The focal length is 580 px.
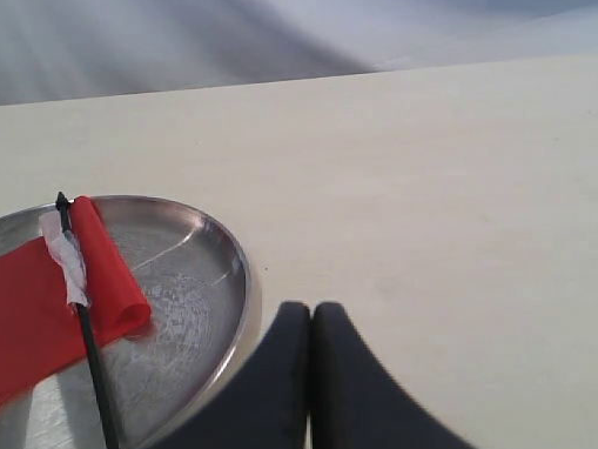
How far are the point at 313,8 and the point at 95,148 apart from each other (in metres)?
0.364

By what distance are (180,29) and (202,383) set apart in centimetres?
60.5

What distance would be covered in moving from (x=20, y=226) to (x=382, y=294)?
271 mm

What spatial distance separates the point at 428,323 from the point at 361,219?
0.347ft

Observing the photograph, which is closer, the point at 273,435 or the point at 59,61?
the point at 273,435

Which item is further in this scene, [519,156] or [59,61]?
[59,61]

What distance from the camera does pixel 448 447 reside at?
0.068 metres

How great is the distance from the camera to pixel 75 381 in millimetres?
324

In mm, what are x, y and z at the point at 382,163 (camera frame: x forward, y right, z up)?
(479, 69, 50)

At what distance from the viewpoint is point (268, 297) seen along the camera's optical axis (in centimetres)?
37.0

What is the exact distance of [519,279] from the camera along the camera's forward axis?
0.363 meters

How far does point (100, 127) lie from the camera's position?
57.9 centimetres

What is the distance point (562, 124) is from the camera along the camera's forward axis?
0.501m

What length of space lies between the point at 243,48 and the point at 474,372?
612mm

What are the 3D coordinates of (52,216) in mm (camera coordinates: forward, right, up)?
(410, -174, 6)

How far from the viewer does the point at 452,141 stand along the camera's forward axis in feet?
1.623

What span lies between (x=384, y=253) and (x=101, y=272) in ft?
0.599

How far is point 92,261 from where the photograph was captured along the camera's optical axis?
36.8cm

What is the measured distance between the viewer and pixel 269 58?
2.661 ft

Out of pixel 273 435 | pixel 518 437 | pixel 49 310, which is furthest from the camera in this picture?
pixel 49 310

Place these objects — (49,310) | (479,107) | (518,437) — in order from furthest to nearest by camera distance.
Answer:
1. (479,107)
2. (49,310)
3. (518,437)

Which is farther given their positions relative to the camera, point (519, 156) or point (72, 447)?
point (519, 156)

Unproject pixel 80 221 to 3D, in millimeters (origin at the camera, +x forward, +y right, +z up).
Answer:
(396, -149, 2)
